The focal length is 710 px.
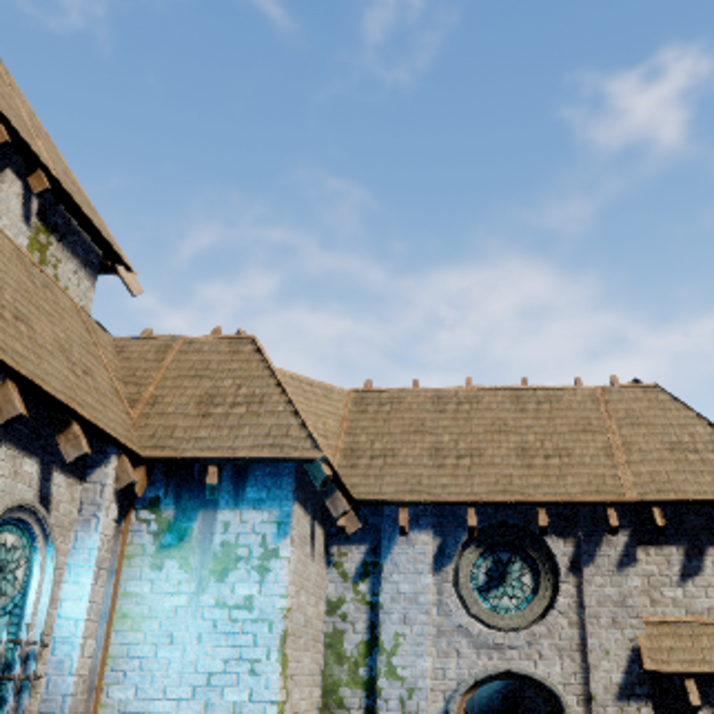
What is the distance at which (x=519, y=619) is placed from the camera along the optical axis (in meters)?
13.0

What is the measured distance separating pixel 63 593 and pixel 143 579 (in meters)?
1.40

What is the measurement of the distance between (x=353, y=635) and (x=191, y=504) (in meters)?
4.22

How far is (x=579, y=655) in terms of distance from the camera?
12499mm

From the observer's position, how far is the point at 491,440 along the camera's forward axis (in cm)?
1505

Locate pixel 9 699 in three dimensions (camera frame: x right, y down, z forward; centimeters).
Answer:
(-415, 415, 862)

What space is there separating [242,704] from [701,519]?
9075 millimetres

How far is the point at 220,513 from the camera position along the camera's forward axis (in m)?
11.6

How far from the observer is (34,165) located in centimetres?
1461

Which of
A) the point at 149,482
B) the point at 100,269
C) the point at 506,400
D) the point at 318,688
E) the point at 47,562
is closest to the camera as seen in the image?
the point at 47,562

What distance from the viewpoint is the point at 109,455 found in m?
11.0

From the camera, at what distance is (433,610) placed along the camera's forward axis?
13.2 m

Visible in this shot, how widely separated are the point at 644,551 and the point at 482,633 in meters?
3.50

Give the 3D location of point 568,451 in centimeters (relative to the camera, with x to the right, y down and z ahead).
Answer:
(444, 200, 1446)

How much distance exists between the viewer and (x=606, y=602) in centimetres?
1273

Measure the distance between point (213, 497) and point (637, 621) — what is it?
26.0 ft

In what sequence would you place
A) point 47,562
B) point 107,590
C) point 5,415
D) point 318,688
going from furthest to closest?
point 318,688 → point 107,590 → point 47,562 → point 5,415

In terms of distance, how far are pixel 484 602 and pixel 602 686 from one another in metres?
2.52

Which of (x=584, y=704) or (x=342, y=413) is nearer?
(x=584, y=704)

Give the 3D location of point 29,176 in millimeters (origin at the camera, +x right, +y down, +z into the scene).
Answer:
(-6357, -3491, 14502)

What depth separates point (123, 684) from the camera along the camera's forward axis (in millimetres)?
10732

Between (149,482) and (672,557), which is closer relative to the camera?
(149,482)
